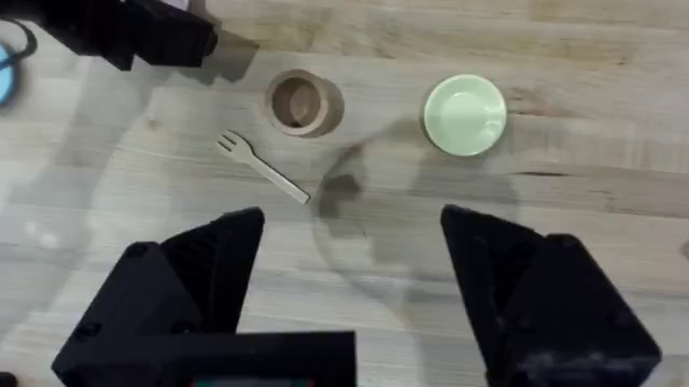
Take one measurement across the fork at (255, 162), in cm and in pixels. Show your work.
Real span: about 11.5 cm
Opposite edges: (220, 136), (307, 201)
Span in the image = sqrt((307 - 220)^2 + (201 - 136)^2) = 109 px
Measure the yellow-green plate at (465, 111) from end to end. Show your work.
Real span: about 7.9 cm
Opposite edges: (424, 115), (506, 115)
Span in the image = 506 - 424 = 82 px
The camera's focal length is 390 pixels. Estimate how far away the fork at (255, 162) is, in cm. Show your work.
Distance = focal length * real span / span in the image = 390 * 11.5 / 109 = 41.1 cm
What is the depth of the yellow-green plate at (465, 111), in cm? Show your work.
Distance = focal length * real span / span in the image = 390 * 7.9 / 82 = 37.6 cm
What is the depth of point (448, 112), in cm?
39.4
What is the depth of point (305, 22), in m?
0.400
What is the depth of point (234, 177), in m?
0.418
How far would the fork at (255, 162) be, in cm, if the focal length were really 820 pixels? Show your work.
Distance = focal length * real span / span in the image = 820 * 11.5 / 109 = 86.5 cm
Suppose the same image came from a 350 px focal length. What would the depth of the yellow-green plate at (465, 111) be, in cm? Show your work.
Distance = focal length * real span / span in the image = 350 * 7.9 / 82 = 33.7 cm
